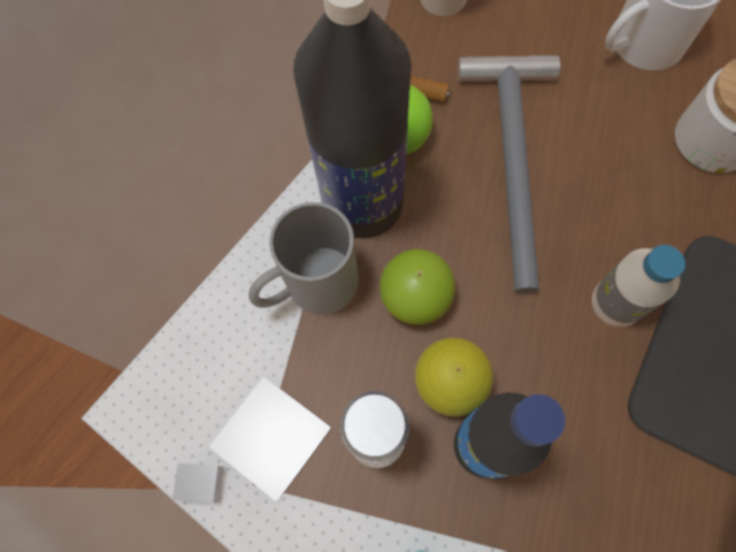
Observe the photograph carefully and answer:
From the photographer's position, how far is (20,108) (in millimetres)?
705

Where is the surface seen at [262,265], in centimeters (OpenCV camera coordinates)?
(-11.1, -1.2, 68.0)

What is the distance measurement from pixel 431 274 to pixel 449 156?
0.175 meters

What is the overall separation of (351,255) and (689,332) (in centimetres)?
34.4

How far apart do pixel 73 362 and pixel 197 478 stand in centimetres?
101.0

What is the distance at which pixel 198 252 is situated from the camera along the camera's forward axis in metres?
1.254

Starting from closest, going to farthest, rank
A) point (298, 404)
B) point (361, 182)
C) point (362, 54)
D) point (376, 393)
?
point (362, 54) < point (376, 393) < point (361, 182) < point (298, 404)

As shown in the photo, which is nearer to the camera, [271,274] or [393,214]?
[271,274]

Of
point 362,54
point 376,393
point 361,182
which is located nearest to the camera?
point 362,54

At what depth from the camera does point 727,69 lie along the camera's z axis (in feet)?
2.051

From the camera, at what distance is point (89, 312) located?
106.2cm

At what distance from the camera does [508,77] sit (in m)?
0.714

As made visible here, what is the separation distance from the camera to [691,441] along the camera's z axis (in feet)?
1.971

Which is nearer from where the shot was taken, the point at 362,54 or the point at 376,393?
the point at 362,54

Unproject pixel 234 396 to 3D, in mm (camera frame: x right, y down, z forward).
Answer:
(-132, 119, 637)

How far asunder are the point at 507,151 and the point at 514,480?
33.6cm

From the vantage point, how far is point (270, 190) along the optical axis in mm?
1357

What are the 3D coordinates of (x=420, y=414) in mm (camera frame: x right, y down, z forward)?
(51, 134, 625)

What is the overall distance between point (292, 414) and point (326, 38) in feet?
1.162

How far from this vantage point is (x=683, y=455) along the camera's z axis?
1.989 feet

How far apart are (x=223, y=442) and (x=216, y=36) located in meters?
0.579

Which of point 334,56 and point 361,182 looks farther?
point 361,182

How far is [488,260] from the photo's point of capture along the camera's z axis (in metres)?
0.673
